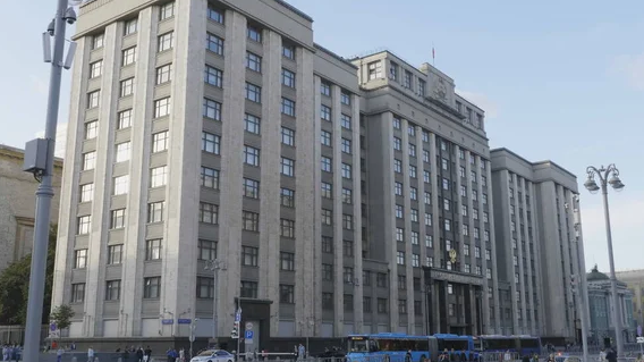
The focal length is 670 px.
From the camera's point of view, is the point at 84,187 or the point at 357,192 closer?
the point at 84,187

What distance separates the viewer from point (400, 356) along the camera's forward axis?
57.6 meters

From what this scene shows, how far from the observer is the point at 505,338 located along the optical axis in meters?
76.6

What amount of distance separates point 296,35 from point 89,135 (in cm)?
2321

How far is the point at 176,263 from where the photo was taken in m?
54.6

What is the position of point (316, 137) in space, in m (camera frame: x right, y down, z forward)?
(-0.55, -4.67, 72.99)

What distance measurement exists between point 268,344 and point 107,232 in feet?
57.9

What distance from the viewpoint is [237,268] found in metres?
58.9

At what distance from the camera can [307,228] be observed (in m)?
67.4

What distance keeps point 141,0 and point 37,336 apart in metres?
57.7

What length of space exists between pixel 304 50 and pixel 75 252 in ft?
101

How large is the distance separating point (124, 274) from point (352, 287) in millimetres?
26569

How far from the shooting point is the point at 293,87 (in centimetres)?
6967

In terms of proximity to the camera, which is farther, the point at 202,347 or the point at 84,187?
the point at 84,187

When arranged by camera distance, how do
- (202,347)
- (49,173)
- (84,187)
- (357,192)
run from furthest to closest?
(357,192)
(84,187)
(202,347)
(49,173)

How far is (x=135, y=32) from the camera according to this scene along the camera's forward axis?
211 ft

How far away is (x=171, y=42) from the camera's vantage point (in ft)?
201

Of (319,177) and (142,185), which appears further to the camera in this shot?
(319,177)

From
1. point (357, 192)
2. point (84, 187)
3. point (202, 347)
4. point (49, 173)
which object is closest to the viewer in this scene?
point (49, 173)

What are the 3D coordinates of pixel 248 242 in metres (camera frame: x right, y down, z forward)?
(-6.63, 5.55, 61.19)

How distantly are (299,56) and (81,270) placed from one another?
3048 centimetres

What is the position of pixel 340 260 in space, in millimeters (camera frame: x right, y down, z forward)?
(2006, 8518, 72340)

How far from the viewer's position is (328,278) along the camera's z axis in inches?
2785
